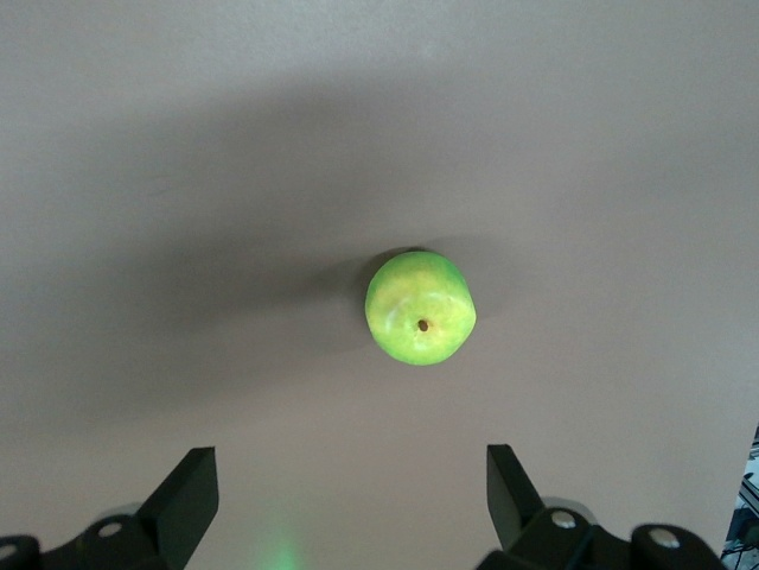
right shift needed to reach the apple? True or false?
=> True
Find the distance between the apple and the camera. Use centimetres. Round it. Say it as you would aloud.
=> Thirty-two centimetres
How far above or below the gripper's pointing line is the apple in the wrist camera image, in centimetres? Round it. Say it as you would aloud.
=> Up by three centimetres
